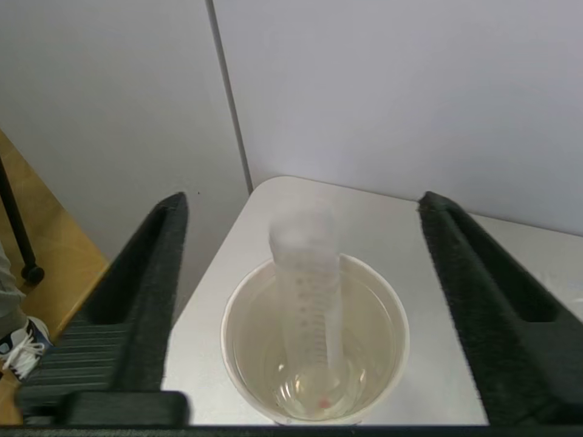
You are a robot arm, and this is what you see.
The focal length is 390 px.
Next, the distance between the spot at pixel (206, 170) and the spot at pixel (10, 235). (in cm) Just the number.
147.4
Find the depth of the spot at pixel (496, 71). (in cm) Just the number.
24.1
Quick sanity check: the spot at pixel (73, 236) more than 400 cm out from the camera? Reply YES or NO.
NO
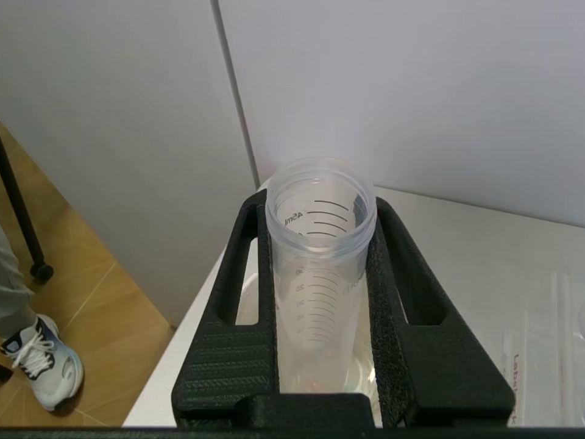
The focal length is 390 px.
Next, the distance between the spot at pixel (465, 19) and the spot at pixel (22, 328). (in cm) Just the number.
123.5
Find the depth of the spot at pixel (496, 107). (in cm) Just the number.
25.6
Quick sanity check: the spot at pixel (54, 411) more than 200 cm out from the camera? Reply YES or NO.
NO
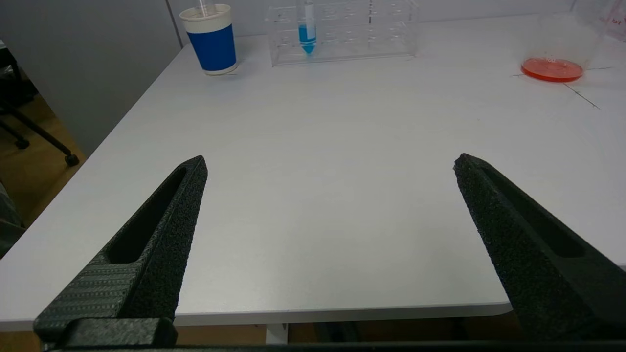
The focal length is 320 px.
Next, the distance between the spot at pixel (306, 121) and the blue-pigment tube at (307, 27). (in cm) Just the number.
21.0
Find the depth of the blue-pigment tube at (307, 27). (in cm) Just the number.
50.9
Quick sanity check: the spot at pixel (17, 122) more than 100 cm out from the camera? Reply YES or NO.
YES
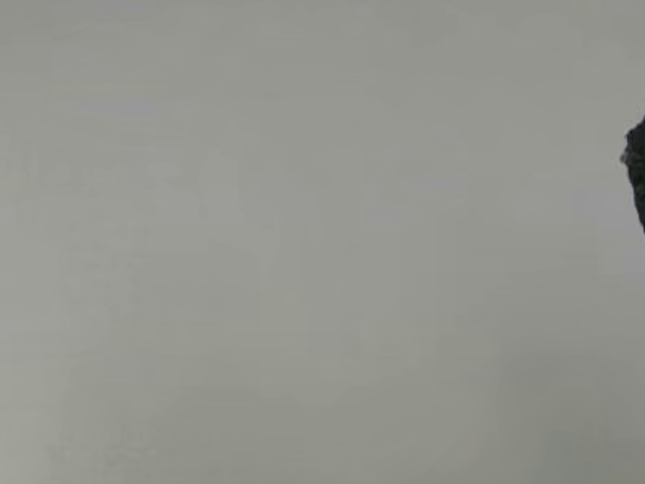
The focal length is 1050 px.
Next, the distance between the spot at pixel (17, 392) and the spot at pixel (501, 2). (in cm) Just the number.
22.3
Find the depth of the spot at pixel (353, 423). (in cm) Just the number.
25.3
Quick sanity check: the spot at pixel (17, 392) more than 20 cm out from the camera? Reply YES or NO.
YES
